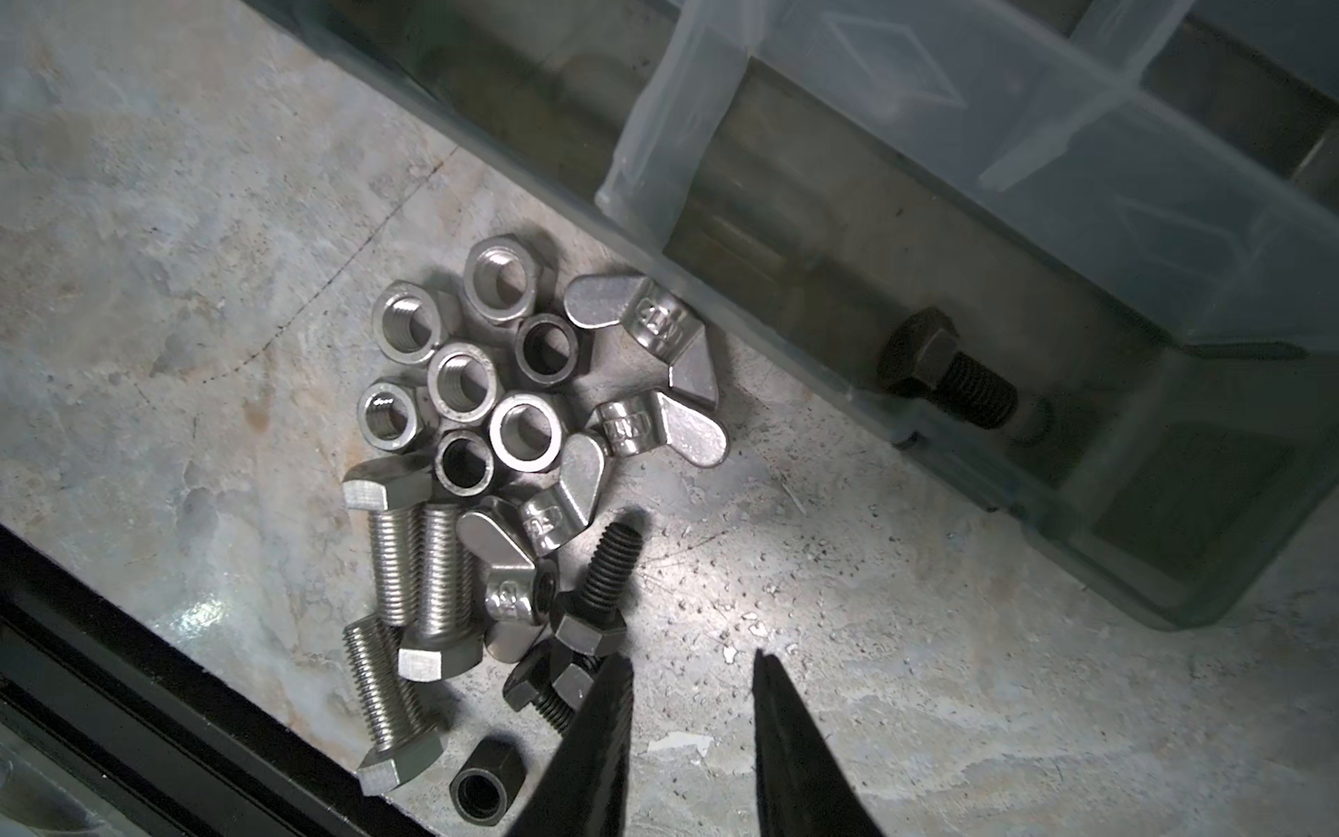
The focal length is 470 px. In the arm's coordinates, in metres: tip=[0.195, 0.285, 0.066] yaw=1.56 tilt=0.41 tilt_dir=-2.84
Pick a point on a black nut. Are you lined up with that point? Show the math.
Black nut: pixel (485, 787)
Where the gripper would land: (706, 562)
Gap right in the image ≈ -0.076 m
Gap up in the image ≈ -0.076 m
Image right, in the arm's axes = (cos(yaw), sin(yaw)) = (cos(1.56), sin(1.56)) = (0.011, 1.000)
Image up, in the arm's axes = (-sin(yaw), cos(yaw)) = (-1.000, 0.011)
Move = gap right × image right + gap up × image up = -0.076 × (0.011, 1.000) + (-0.076) × (-1.000, 0.011) = (0.075, -0.077) m
New position = tip + move = (0.195, 0.285) + (0.075, -0.077) = (0.270, 0.208) m
Distance to move = √(0.075² + (-0.077)²) = 0.107 m
Lined up (within 0.02 m)? 0.107 ≥ 0.02, so no
